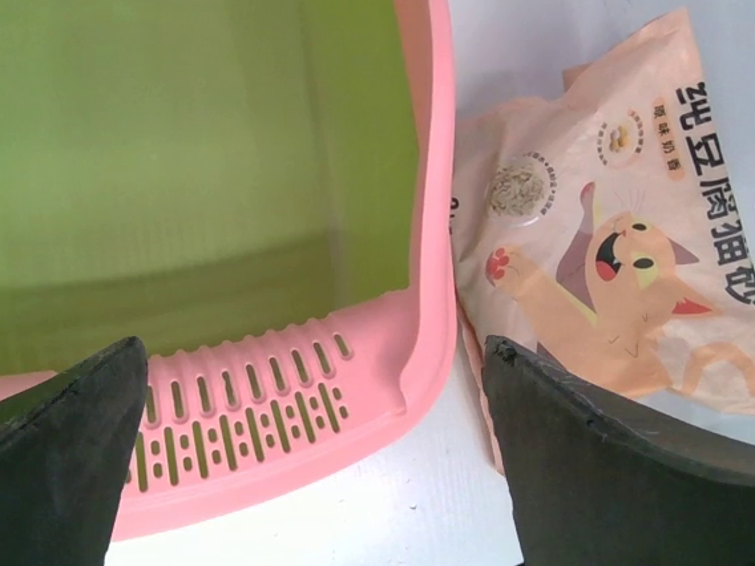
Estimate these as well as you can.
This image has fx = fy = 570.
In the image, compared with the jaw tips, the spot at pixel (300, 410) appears lower.
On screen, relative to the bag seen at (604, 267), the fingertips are lower.
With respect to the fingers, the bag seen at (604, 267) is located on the right.
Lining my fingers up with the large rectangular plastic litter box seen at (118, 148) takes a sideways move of 12 cm left.
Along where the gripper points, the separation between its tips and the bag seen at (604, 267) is 16 cm.
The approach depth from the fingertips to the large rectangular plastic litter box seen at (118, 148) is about 20 cm.
